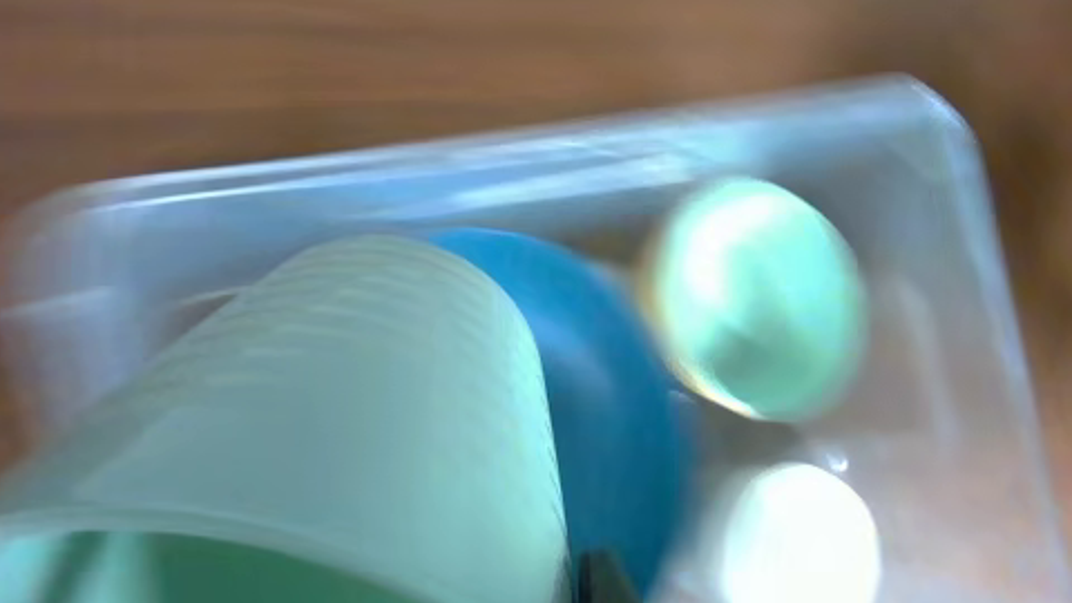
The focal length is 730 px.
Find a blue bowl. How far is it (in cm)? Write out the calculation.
Position in the image: (624, 434)
Edge pixels: (517, 234), (664, 558)
Span in the image = √((664 − 517)² + (558 − 234)²) = 356 px
True span ≈ 16.3 cm
Distance from the camera = focal length × true span ÷ span in the image = 730 × 16.3 ÷ 356 = 33.4 cm
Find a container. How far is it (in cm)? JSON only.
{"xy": [128, 255], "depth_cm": 31.9}
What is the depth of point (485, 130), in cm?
39.7
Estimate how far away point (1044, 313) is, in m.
0.578
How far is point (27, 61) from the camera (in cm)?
31.2
